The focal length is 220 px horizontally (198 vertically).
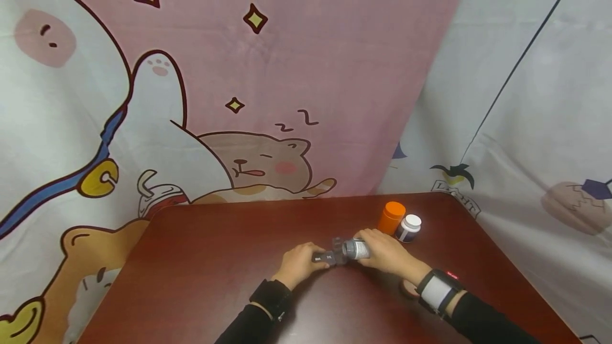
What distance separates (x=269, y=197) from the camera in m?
0.751

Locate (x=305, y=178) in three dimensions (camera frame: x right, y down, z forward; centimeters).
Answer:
(-0.5, 1.8, 68.3)

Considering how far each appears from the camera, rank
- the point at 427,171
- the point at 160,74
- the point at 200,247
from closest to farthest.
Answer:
the point at 160,74 < the point at 200,247 < the point at 427,171

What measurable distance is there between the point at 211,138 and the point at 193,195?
26.9 centimetres

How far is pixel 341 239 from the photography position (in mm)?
575

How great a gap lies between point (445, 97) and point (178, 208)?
0.860 meters

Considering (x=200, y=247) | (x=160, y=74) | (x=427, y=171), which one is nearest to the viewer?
(x=160, y=74)

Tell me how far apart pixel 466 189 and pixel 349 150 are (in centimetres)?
41.3

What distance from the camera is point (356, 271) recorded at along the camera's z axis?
563 millimetres

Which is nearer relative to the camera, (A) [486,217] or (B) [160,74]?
(B) [160,74]

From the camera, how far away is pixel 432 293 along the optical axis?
15.31 inches

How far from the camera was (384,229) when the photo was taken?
61.8cm

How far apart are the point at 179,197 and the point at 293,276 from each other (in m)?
0.504

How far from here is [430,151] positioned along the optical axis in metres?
0.662

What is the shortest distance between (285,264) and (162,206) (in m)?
0.519

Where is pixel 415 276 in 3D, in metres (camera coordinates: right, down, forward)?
(0.206, 0.218, 0.419)

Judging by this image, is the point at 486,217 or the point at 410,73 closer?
the point at 410,73

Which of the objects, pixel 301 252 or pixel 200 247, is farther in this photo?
pixel 200 247

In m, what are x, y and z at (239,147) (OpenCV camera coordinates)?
(-0.180, -0.075, 0.584)

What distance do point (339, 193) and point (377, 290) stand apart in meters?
0.342

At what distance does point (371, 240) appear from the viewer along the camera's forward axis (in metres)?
0.499

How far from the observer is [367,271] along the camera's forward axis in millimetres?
564

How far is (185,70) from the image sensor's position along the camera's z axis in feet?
1.416
